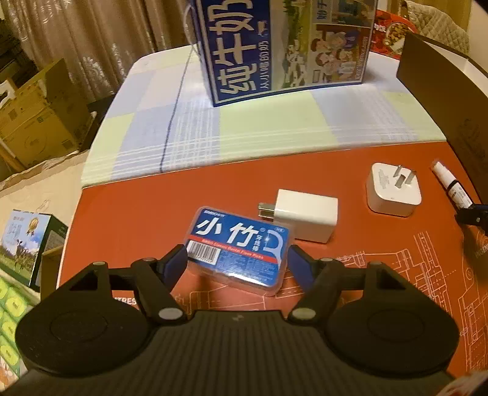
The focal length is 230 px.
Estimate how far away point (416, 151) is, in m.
0.245
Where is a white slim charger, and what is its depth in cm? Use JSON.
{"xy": [310, 213], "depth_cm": 16.9}
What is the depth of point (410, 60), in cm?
29.2
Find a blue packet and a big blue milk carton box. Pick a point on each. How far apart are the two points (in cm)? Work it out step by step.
Blue packet: at (241, 252), depth ≈ 16.5 cm
Big blue milk carton box: at (258, 48), depth ≈ 25.7 cm
Offset in the image plane ≈ 23.7 cm
Depth offset = 25.7 - 16.5 = 9.2 cm
Straight-line distance = √(offset in the image plane² + depth offset²) = √(23.7² + 9.2²) = 25.4 cm
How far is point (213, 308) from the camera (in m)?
0.171
